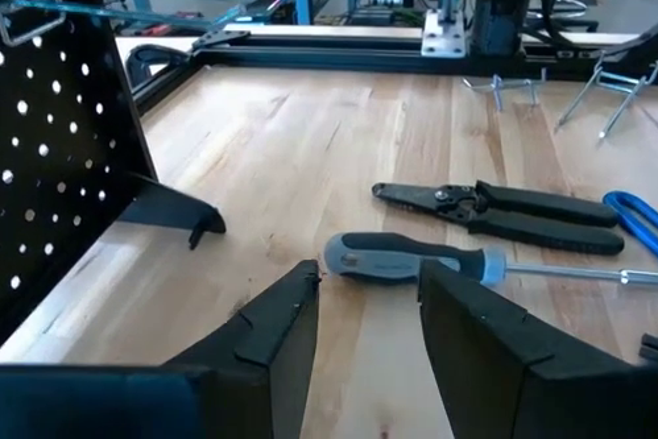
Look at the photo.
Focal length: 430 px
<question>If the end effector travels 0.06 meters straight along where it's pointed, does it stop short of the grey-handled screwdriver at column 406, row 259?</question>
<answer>Yes.</answer>
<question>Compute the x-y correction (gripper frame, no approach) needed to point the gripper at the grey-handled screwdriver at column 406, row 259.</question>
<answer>Right by 0.029 meters and down by 0.054 meters.</answer>
